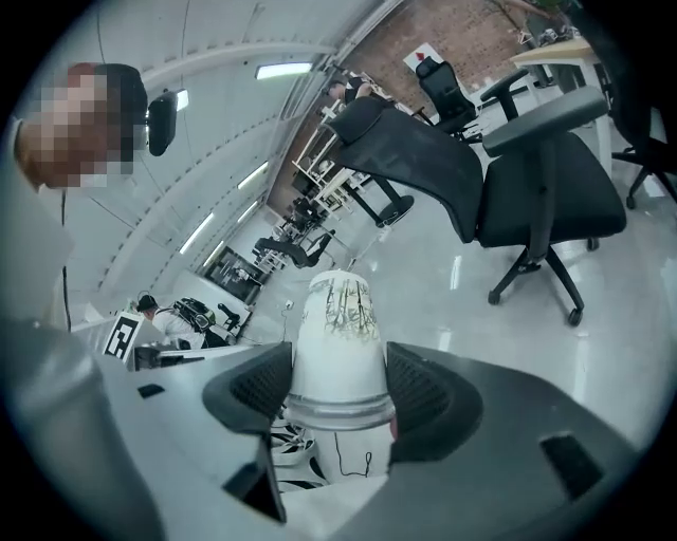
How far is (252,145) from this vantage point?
10.022 ft

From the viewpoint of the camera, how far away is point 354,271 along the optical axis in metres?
1.757

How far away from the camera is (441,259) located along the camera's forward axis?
972mm

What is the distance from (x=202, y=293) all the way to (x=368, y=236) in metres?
5.526

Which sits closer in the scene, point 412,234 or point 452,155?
point 452,155

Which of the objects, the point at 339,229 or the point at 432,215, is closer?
the point at 432,215

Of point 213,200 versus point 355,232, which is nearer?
point 355,232

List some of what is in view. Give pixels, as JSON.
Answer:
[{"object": "black office chair", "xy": [529, 179]}, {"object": "white paper cup", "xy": [336, 339]}]

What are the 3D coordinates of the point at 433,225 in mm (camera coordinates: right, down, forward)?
(808, -366, 1218)

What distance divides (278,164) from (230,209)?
232.9 centimetres

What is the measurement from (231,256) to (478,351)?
6658 millimetres

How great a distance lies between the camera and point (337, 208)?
4691 millimetres

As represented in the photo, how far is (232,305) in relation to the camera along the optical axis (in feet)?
15.637

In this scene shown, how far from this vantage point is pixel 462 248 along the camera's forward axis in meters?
0.875

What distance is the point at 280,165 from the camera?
16.137ft

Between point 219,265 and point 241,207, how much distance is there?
7.648 ft

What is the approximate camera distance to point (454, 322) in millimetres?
682

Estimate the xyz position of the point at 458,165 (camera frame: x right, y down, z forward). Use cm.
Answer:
(47.3, -40.7, 47.4)
